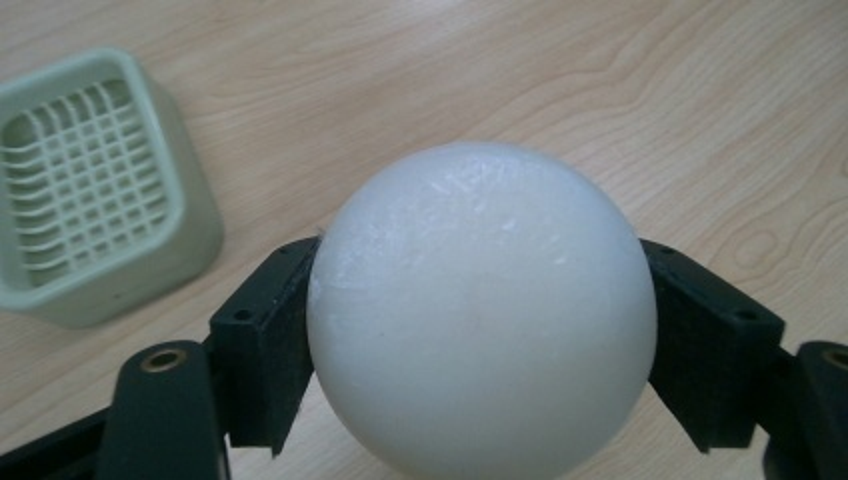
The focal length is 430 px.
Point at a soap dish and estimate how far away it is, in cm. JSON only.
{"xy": [111, 221], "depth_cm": 19.6}
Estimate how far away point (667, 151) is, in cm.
22.0
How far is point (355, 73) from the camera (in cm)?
24.4
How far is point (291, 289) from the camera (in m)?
0.08
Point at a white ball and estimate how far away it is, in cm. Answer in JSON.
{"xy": [485, 309], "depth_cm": 7.0}
